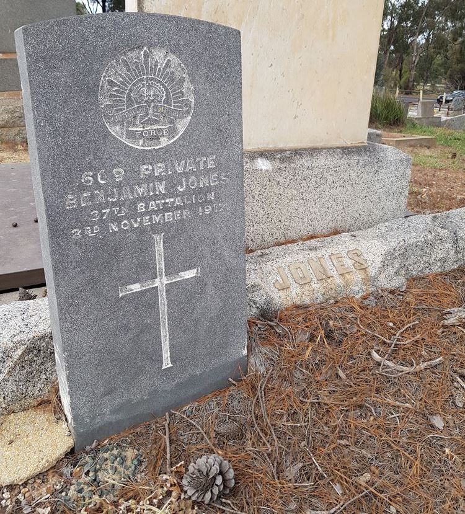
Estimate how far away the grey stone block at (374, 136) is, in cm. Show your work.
Opposite edges: (374, 129), (374, 143)
Physical size ≈ 18.1 cm
Apparent size = 143 - 129 = 14 px
Focal length ≈ 480 px
Distance = focal length * physical size / apparent size = 480 * 18.1 / 14 = 620.6 cm
